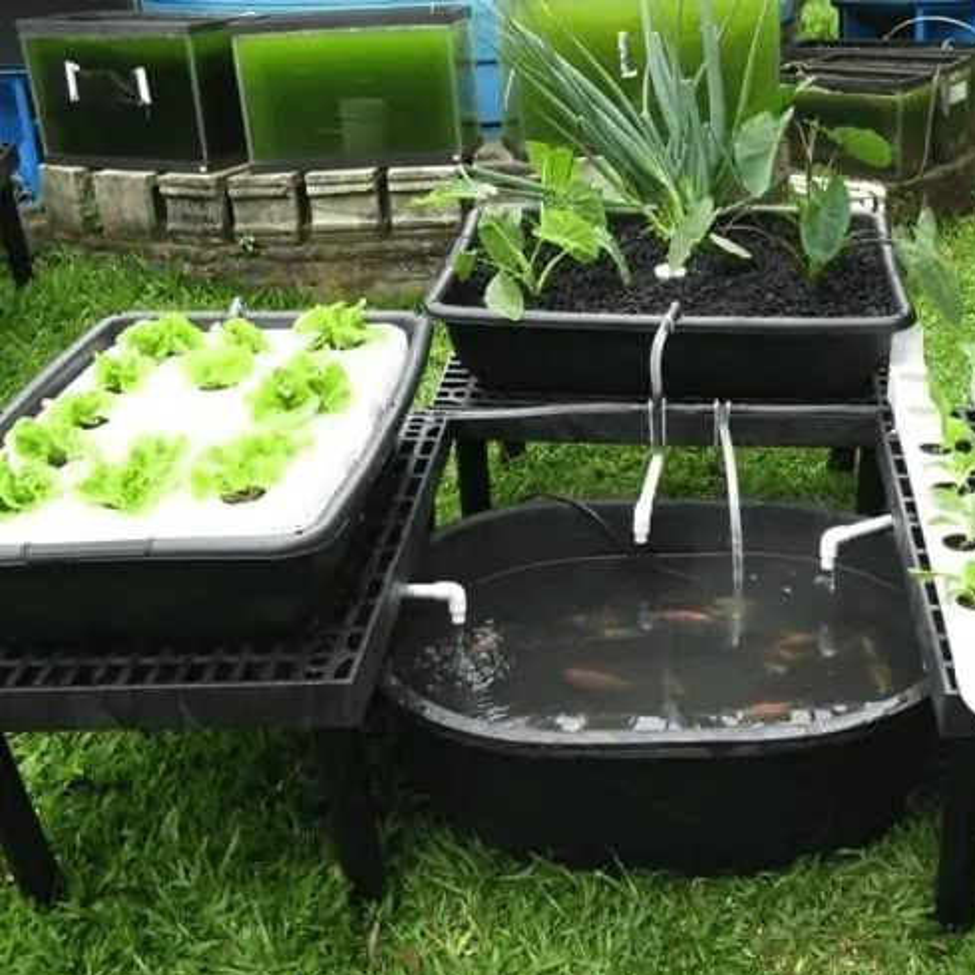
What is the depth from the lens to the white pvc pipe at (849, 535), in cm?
179.8
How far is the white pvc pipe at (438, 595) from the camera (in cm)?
171.3
